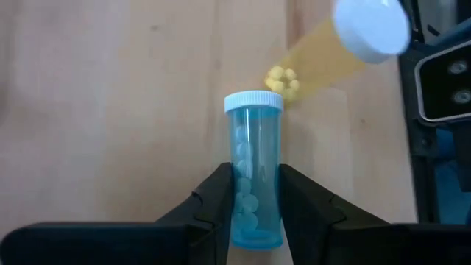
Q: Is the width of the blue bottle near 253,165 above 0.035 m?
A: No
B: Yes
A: A
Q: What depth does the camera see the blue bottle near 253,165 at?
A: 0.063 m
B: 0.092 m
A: B
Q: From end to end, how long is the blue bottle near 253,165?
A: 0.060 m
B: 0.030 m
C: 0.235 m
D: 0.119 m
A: A
